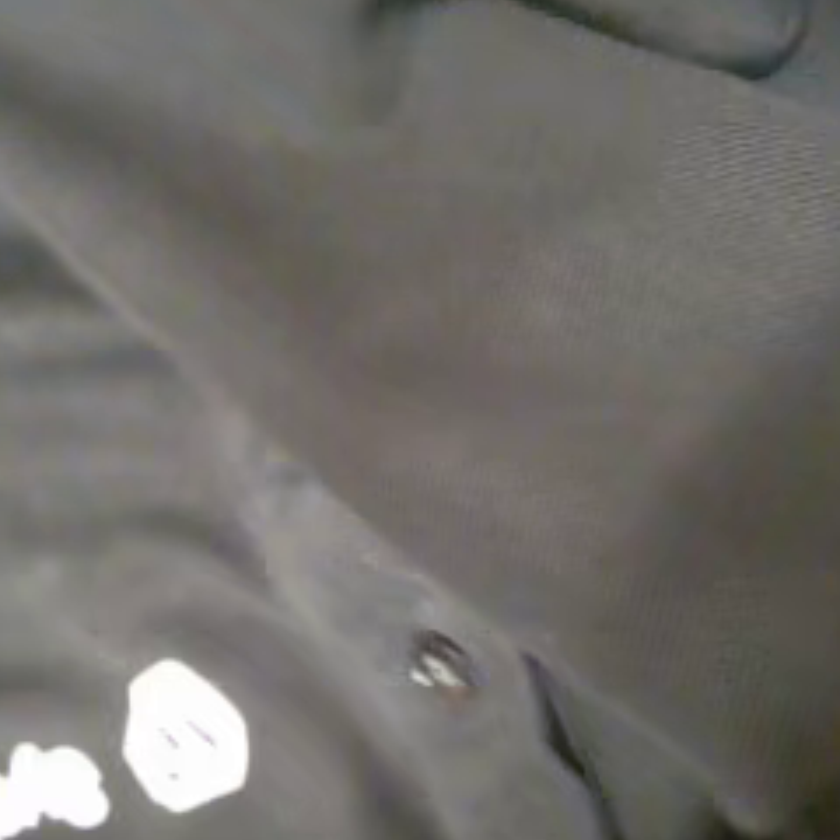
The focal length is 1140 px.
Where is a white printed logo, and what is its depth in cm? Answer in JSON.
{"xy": [187, 754], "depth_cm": 18.9}
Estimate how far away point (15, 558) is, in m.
0.197
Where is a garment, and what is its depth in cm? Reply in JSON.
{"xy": [694, 351], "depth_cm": 15.7}
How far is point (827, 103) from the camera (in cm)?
15.2
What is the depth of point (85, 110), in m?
0.180
